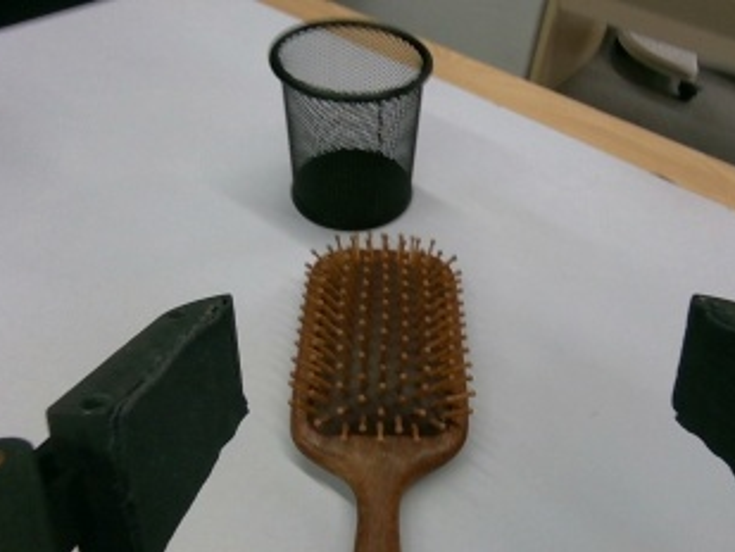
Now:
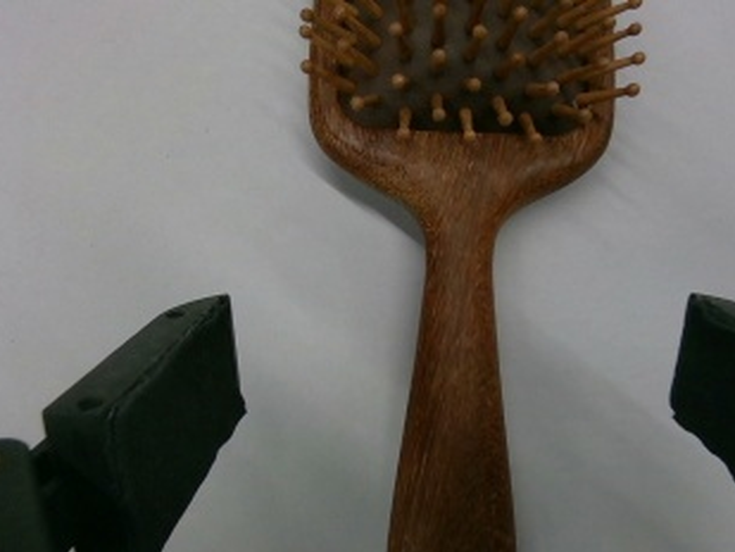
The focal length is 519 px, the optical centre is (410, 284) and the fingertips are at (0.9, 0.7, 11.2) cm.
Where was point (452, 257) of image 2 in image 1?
[372, 512]
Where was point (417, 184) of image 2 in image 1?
[352, 467]
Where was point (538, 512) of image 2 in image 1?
out of view
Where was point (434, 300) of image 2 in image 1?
[361, 542]
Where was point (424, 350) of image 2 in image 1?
out of view
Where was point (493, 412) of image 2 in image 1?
out of view
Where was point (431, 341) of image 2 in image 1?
out of view
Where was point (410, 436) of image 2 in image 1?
out of view
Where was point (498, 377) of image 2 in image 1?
out of view
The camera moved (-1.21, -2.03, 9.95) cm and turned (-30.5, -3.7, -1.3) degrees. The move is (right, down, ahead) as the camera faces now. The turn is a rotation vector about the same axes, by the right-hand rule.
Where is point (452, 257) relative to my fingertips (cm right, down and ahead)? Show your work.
Same point in image 1: (372, 512)
Lens distortion: small
With the camera's turn undone = (372, 512) rotated by (30.5, 3.7, 1.3) degrees = (406, 222)
Shift in x = 406 - 452 = -46 px
Pixels from centre = 406 - 410 = -4 px
Depth = (focal length * move right - pixels from centre * move ahead) / shift = (519 * (-1.21) - (-4) * 9.95) / (-46) = (-627.99 - (-39.8)) / (-46) = -588.19 / (-46) = 12.8 cm
Right of the camera = (x - centre x) * depth / focal length = (452 - 410) * 12.8 / 519 = 1.0 cm
Down from the camera = (y - centre y) * depth / focal length = (257 - 284) * 12.8 / 519 = -0.7 cm
Offset = (right, down, depth) - fingertips = (1.0, -0.7, 12.8) - (0.9, 0.7, 11.2) = (0.1, -1.4, 1.6) cm
Is that point where the fingertips would close? no
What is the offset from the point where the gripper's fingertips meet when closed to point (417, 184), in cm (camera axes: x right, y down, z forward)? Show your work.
Same point in image 1: (352, 467)
Lens distortion: small
With the camera's turn undone = (352, 467) rotated by (30.5, 3.7, 1.3) degrees = (387, 181)
Shift in x = 387 - 417 = -30 px
Pixels from centre = 387 - 410 = -23 px
Depth = (focal length * move right - pixels from centre * move ahead) / shift = (519 * (-1.21) - (-23) * 9.95) / (-30) = (-627.99 - (-228.85)) / (-30) = -399.14 / (-30) = 13.3 cm
Right of the camera = (x - centre x) * depth / focal length = (417 - 410) * 13.3 / 519 = 0.2 cm
Down from the camera = (y - centre y) * depth / focal length = (184 - 284) * 13.3 / 519 = -2.6 cm
Offset = (right, down, depth) - fingertips = (0.2, -2.6, 13.3) - (0.9, 0.7, 11.2) = (-0.7, -3.3, 2.1) cm
Is that point where the fingertips would close? no
